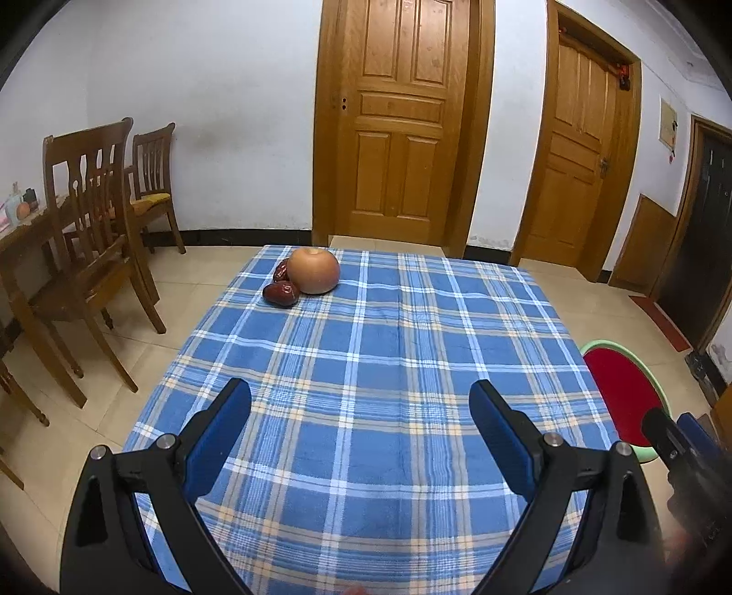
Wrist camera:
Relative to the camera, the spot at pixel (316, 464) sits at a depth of 0.207 metres.
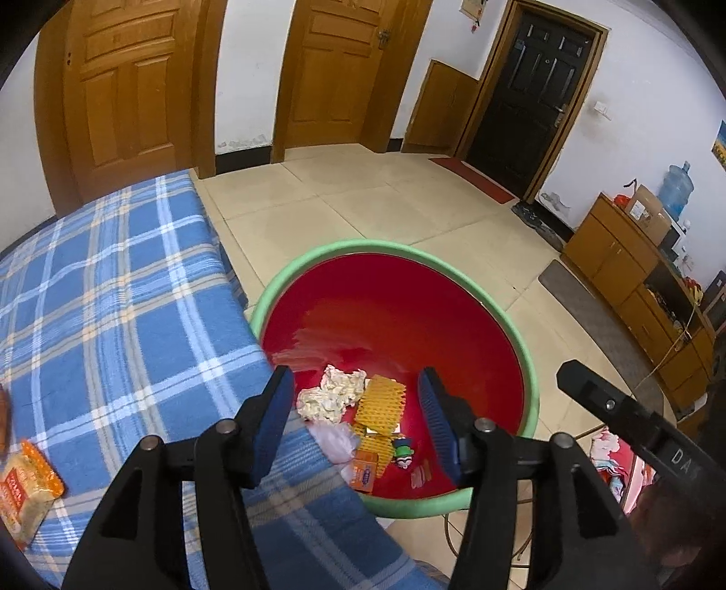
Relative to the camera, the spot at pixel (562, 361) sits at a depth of 0.961 metres.
